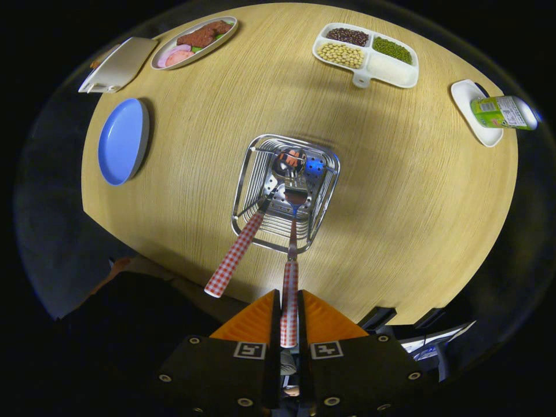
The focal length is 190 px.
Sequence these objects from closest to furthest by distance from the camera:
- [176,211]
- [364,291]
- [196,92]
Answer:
1. [196,92]
2. [364,291]
3. [176,211]

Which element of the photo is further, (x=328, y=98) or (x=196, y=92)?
(x=196, y=92)

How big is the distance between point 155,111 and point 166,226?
0.259 meters

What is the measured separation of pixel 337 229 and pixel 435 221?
0.526 ft

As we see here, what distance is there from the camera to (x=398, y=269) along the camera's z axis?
0.815ft

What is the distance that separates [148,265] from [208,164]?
0.322m

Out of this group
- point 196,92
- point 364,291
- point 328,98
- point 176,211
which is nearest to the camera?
point 328,98

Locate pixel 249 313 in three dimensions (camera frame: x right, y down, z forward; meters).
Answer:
(-0.019, 0.074, 0.100)

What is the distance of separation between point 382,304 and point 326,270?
15.3cm

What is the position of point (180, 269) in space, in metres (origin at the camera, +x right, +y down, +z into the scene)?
(-0.215, 0.148, 0.356)

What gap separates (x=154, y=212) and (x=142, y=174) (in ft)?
0.301

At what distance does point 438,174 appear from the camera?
0.195 metres

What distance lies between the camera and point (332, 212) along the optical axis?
0.247 meters

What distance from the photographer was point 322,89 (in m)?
0.200

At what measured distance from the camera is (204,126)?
0.817 ft

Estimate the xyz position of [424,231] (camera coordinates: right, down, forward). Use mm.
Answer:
(222, 38, 223)

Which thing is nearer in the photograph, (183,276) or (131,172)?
(131,172)

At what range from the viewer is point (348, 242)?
0.254m

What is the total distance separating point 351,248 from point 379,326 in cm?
22.9

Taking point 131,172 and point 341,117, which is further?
point 131,172

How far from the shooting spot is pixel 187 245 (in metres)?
0.324

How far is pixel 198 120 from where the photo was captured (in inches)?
9.77

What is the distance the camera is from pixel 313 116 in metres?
0.215
